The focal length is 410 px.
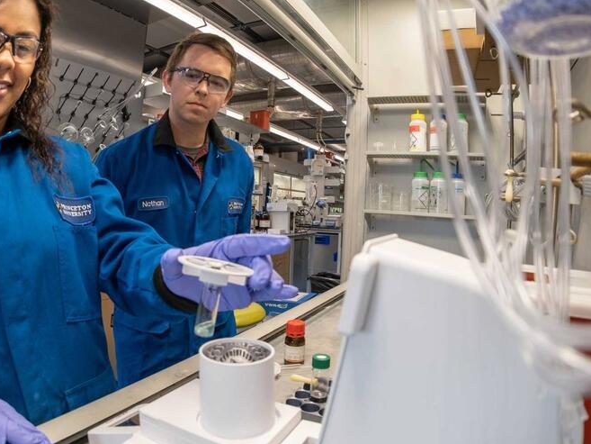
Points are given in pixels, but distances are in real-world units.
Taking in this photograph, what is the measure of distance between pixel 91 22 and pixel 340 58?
198 centimetres

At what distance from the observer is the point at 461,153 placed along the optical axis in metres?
0.38

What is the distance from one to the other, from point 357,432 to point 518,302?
22 cm

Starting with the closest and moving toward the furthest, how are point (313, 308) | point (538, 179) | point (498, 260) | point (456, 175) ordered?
point (498, 260) → point (538, 179) → point (313, 308) → point (456, 175)

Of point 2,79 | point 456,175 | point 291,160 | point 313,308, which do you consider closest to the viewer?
point 2,79

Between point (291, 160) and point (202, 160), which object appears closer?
point (202, 160)

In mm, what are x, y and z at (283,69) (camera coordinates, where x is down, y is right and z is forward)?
(-1179, -93, 3242)

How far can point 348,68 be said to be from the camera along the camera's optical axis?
2.45m

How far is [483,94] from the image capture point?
2.31 meters

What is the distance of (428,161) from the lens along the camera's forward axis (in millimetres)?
2760

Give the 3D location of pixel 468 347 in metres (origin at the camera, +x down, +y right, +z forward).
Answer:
(0.11, 0.15, 0.35)

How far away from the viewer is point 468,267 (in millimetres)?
417

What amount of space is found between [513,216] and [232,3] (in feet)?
9.78

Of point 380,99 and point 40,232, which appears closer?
point 40,232

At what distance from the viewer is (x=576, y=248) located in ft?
4.24

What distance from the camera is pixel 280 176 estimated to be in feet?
34.5

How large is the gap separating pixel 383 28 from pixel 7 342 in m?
2.88

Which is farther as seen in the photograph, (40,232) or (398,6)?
(398,6)

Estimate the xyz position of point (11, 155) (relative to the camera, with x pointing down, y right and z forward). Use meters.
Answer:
(-0.15, -0.66, 0.95)

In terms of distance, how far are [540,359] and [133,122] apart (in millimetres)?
4037

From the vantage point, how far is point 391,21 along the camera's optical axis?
289 cm

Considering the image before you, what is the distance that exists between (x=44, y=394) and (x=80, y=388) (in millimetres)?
80

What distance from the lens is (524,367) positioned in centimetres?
35
